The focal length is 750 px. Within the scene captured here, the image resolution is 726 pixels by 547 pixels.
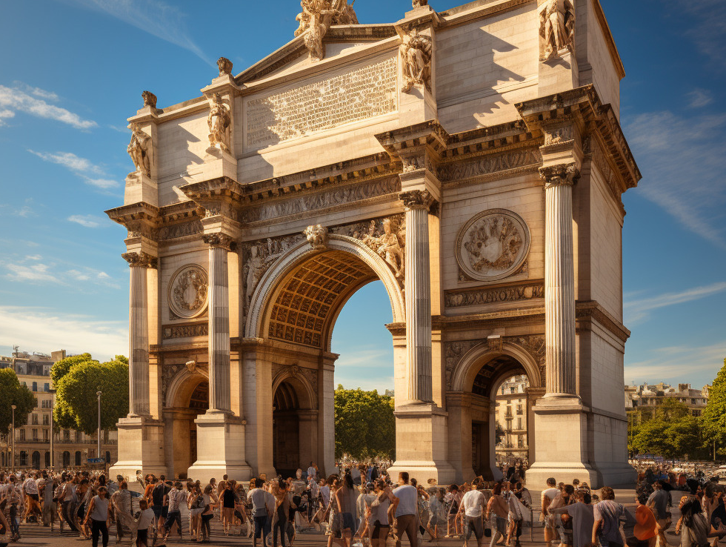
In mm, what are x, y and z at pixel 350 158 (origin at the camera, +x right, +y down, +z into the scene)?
(-572, -5066, 32954)

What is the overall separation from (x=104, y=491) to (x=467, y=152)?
1873 centimetres

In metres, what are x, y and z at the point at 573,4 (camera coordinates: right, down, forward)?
(7.96, -10.17, 28.28)

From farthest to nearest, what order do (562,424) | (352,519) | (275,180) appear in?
(275,180) > (562,424) > (352,519)

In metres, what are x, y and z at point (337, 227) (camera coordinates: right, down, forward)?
(-1.14, -2.03, 33.31)

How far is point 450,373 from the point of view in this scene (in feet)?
96.5

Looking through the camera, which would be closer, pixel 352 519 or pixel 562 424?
pixel 352 519

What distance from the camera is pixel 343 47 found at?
1367 inches

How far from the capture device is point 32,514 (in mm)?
28099

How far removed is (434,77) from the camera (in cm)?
3128

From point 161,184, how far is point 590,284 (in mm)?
22719

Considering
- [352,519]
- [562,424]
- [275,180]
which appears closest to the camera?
[352,519]

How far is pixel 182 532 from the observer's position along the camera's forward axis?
76.9ft

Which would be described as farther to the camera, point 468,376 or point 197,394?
point 197,394

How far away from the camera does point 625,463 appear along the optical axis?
1241 inches

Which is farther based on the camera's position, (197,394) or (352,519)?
(197,394)

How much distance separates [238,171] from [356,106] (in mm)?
7025

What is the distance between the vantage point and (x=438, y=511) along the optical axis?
2092 cm

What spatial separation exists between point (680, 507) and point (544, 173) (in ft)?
52.2

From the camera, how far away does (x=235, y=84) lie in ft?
122

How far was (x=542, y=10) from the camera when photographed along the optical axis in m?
28.4

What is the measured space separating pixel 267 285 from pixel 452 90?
12147 millimetres

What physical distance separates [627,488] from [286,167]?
19963mm
